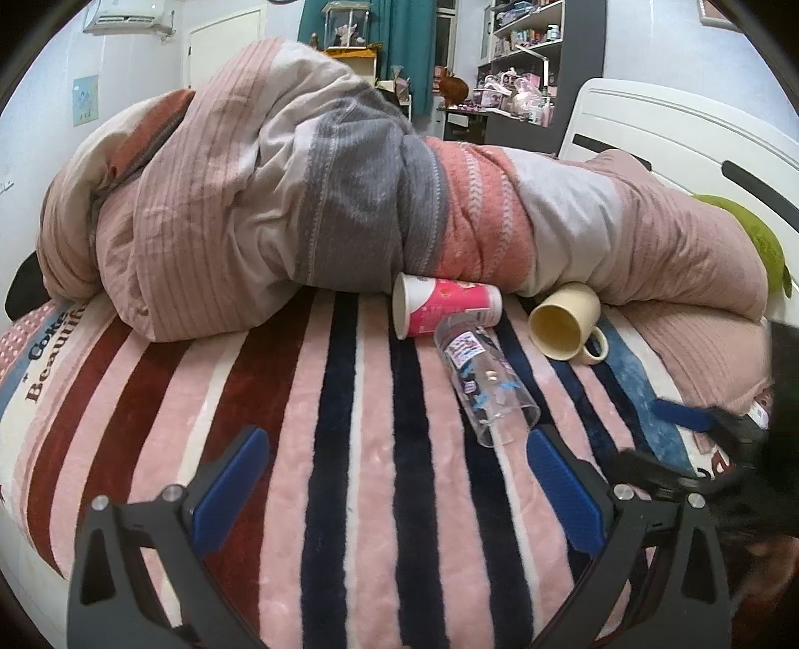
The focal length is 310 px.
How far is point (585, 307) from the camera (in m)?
0.34
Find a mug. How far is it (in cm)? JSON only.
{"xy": [562, 323], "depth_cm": 37.3}
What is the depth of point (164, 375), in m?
0.28
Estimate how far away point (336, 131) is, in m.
0.25
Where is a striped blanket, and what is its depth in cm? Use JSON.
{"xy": [381, 530], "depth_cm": 20.1}
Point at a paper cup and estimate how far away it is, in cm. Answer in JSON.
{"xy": [423, 303], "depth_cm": 33.3}
